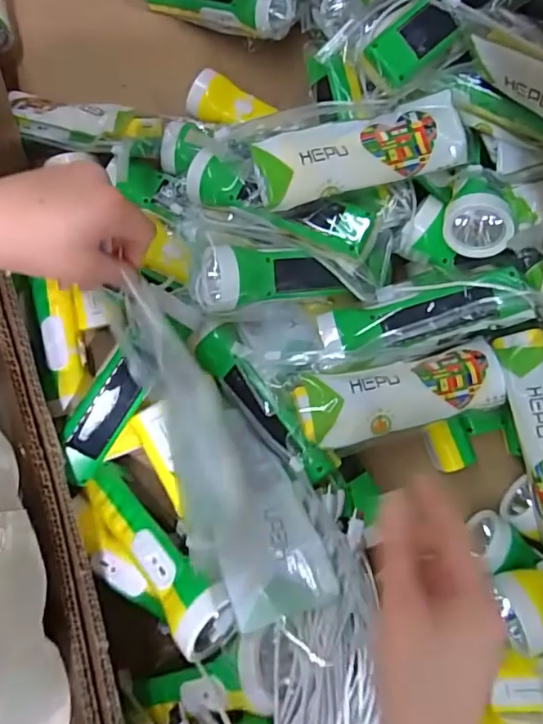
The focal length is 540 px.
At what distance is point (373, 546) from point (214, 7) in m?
0.539

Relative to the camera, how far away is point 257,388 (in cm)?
47.0

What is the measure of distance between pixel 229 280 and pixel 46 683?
0.268 meters

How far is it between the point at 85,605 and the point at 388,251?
0.338 m

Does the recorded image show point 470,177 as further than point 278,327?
No

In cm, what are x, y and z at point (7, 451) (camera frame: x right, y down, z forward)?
(-15.4, 4.7, 33.4)

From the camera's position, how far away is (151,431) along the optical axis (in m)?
0.458

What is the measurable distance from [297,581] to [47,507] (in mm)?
174

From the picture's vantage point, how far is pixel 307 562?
390 mm

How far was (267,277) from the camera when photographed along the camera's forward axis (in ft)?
1.436

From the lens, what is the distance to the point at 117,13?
0.580 metres

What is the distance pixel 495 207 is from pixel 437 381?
14.1 centimetres

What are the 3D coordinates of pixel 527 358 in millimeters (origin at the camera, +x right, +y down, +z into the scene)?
(204, -9, 433)

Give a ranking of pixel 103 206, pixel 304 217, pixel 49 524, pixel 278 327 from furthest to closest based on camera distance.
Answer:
pixel 278 327 > pixel 304 217 > pixel 49 524 > pixel 103 206

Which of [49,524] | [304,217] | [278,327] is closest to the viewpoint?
[49,524]

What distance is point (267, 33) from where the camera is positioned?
0.520 metres

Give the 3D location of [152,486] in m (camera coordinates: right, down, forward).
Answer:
(-0.106, 0.103, 0.518)

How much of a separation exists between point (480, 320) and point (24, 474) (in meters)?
0.355

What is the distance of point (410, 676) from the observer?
1.073ft

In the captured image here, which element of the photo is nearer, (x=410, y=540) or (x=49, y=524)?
(x=410, y=540)

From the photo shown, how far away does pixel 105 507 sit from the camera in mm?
467

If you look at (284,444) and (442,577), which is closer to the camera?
(442,577)

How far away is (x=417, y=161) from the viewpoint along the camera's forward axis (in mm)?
405
